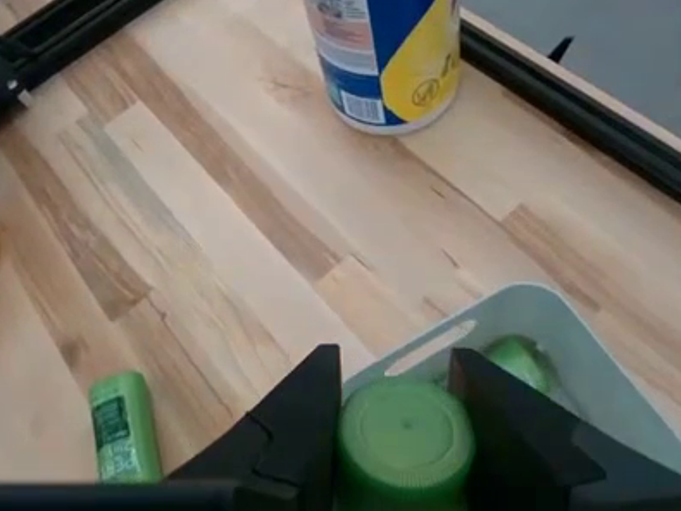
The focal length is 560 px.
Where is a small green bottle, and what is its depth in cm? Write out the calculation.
Pixel: (119, 394)
Edges: (95, 433), (152, 424)
Span in pixels = sqrt((152 - 95)^2 + (433 - 424)^2) = 58 px
Real span: about 3.5 cm
Distance = focal length * real span / span in pixels = 560 * 3.5 / 58 = 33.8 cm
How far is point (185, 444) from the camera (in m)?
0.376
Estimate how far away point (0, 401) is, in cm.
41.5
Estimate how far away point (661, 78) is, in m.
1.554
